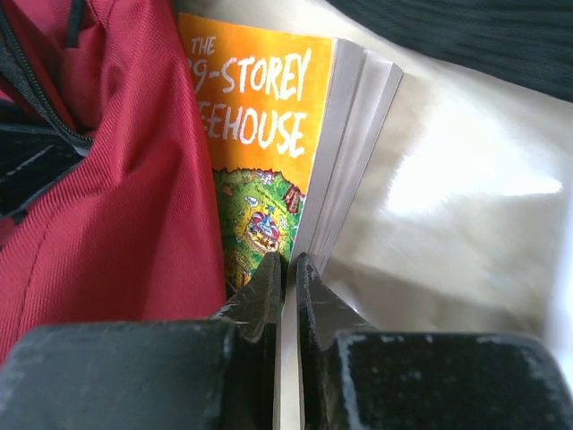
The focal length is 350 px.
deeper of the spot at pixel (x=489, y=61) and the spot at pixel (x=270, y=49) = The spot at pixel (x=270, y=49)
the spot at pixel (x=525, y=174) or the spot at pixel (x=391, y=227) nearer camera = The spot at pixel (x=525, y=174)
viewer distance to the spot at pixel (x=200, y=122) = 154 millimeters
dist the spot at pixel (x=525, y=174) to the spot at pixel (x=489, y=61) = 43 millimeters
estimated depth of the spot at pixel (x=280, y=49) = 144 millimeters
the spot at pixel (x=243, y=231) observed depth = 157 millimeters
